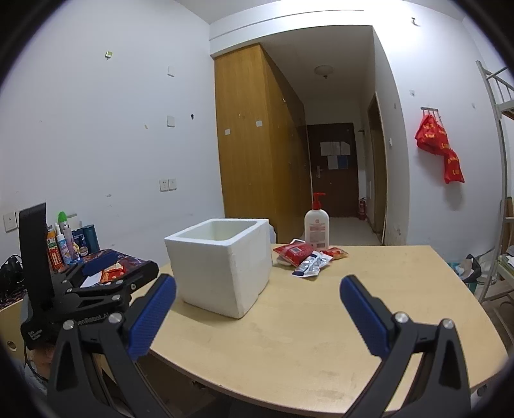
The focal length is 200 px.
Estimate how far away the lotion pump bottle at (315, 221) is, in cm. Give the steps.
Physical span ≈ 8.0 cm
Edges: (304, 221), (329, 221)
Span in pixels = 329 − 304 = 25 px
Distance from the camera = focal length × physical span ÷ span in pixels = 200 × 8.0 ÷ 25 = 64.0 cm
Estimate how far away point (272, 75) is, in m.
1.898
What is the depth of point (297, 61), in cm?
201.1
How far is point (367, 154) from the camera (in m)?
3.132
